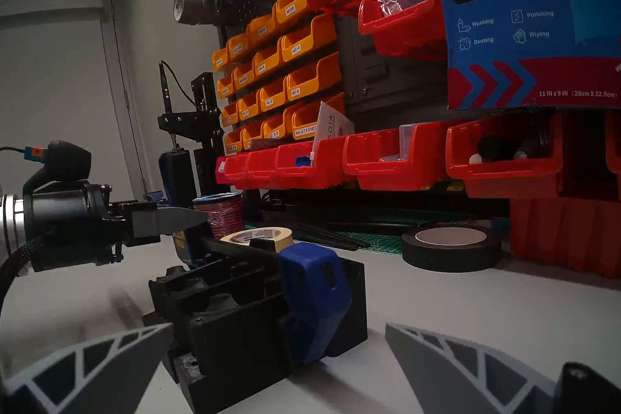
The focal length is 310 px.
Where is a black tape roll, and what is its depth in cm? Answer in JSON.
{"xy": [443, 247], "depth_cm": 32.2}
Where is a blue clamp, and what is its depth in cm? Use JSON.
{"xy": [314, 282], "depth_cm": 15.1}
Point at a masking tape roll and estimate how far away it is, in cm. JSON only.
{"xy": [282, 236], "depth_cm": 46.6}
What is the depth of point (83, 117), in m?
1.992
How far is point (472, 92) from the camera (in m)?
0.242
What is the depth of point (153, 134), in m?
1.988
